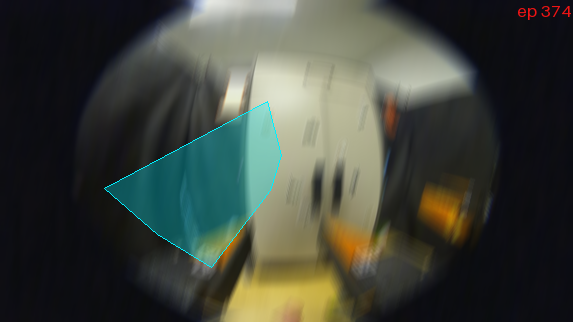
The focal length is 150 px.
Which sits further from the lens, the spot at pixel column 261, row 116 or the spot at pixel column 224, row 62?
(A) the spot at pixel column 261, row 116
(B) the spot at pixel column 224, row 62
(B)
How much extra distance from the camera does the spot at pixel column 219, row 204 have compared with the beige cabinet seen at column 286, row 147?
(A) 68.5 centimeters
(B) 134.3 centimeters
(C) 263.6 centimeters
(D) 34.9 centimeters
(D)
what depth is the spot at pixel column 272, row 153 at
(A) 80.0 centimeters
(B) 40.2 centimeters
(B)
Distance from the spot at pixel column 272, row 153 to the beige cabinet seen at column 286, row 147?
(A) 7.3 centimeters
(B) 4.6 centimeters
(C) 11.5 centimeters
(B)
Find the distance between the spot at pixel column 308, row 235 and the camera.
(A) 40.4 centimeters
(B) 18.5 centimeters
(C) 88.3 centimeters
(A)
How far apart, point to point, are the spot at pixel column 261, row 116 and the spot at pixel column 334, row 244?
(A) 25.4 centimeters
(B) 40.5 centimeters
(B)
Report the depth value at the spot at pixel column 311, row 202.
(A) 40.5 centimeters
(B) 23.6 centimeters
(A)
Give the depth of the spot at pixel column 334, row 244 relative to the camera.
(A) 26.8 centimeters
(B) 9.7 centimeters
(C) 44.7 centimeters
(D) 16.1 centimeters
(B)
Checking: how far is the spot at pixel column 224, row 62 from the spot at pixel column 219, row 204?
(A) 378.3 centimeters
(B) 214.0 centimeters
(B)
